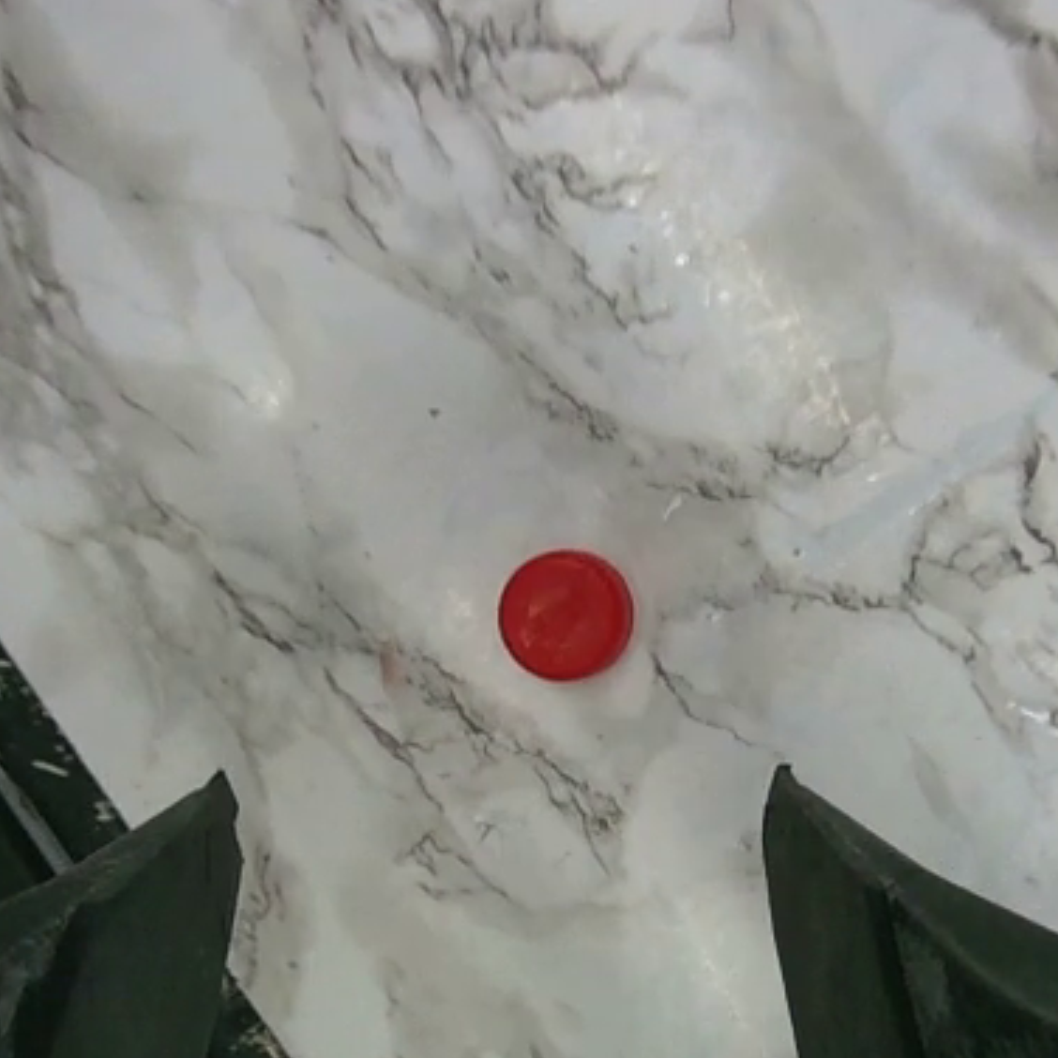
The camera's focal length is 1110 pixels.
**Does the red cap located at [566, 603] measure wider than 1 cm across?**
yes

**Quick one: depth of the red cap located at [566, 603]?**
26.4 cm

